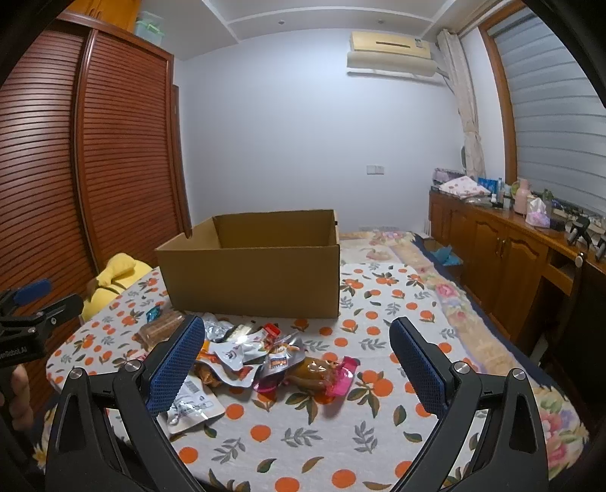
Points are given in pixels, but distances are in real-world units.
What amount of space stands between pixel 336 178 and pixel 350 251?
3.425ft

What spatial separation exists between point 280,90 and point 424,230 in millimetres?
2031

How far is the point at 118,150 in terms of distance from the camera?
2.565 feet

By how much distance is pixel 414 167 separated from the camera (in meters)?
1.990

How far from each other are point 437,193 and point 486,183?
0.533m

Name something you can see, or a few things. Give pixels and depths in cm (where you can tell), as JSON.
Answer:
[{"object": "pink-ended clear packet", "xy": [322, 375]}, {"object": "wooden cabinets", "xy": [492, 242], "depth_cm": 109.4}, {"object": "floral bedding", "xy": [455, 295], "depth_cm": 80.0}]

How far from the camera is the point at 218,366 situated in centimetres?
24.5

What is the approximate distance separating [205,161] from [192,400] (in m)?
2.399

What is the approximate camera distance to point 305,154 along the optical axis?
2071 mm

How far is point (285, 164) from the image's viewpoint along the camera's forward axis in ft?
6.968

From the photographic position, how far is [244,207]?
231.3 cm

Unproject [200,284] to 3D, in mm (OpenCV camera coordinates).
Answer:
(-159, 56, 360)

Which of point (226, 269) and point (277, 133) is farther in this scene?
point (277, 133)

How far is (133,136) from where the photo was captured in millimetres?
868

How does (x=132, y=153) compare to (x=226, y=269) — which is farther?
(x=132, y=153)

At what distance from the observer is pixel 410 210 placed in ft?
7.068

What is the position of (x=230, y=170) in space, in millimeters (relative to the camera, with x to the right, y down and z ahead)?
(-663, -812, 2183)

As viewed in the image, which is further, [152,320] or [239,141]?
[239,141]
